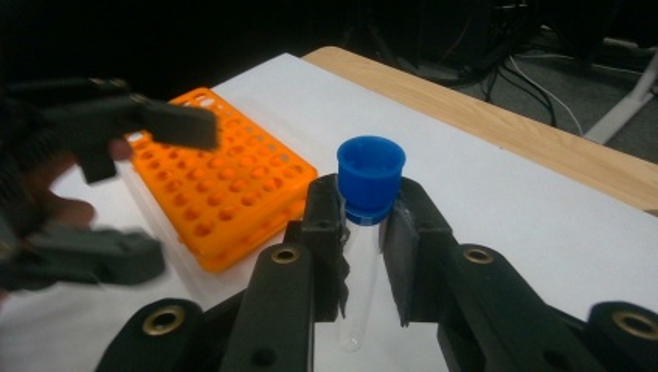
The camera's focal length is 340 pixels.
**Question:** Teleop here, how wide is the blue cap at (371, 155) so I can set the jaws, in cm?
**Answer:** 1.4 centimetres

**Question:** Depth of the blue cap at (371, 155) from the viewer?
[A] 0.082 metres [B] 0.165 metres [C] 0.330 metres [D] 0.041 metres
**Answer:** A

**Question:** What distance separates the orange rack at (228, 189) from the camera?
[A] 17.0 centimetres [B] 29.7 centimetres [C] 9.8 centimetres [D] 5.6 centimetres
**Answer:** B

